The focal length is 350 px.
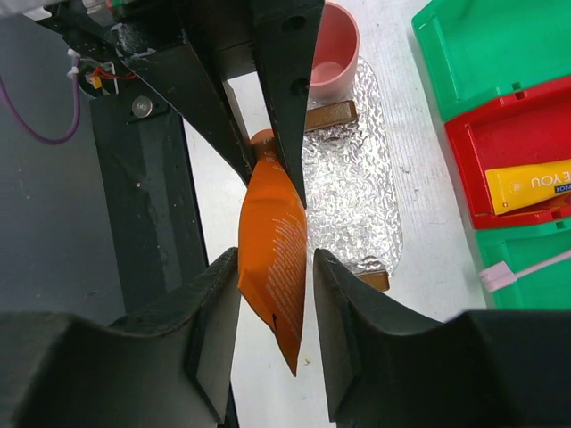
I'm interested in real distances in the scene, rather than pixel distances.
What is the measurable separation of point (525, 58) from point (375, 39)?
16.4 centimetres

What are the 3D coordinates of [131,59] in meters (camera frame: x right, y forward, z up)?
(-0.044, 0.101, 0.045)

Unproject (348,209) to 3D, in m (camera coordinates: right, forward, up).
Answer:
(0.078, 0.424, 0.004)

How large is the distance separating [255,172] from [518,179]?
0.31 m

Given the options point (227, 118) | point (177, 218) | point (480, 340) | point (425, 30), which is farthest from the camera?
point (177, 218)

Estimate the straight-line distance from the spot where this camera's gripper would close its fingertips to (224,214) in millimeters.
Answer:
321

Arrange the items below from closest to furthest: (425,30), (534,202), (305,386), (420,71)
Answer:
(534,202), (425,30), (420,71), (305,386)

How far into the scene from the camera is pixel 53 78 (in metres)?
0.52

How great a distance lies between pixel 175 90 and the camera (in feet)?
0.40

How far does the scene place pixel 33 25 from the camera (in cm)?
52.4

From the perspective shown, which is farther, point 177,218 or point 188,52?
point 177,218

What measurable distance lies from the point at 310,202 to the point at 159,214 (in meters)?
0.21

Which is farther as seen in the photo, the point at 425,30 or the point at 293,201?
the point at 425,30

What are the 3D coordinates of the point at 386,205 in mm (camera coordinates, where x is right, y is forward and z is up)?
(122, 415, 8)

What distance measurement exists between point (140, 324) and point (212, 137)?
0.10 m

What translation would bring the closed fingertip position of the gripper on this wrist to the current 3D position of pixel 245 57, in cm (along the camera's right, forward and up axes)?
(-1.4, 0.7, 8.8)

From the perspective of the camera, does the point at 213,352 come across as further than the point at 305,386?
No

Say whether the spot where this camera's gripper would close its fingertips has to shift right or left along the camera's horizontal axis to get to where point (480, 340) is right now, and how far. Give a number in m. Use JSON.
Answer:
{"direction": "right", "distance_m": 0.022}

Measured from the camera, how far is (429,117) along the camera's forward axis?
40.5 cm

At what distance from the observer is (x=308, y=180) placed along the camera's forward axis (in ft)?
1.43

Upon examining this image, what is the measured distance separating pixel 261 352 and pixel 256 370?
0.03 metres

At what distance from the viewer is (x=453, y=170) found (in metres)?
0.40

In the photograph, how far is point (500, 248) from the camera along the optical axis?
0.35m

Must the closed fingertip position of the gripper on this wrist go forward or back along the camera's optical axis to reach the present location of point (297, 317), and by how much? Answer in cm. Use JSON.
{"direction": "back", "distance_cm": 2.9}

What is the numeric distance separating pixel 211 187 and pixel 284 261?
1.194 ft

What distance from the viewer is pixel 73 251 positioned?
1.680 ft

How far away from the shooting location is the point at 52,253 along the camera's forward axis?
0.52 metres
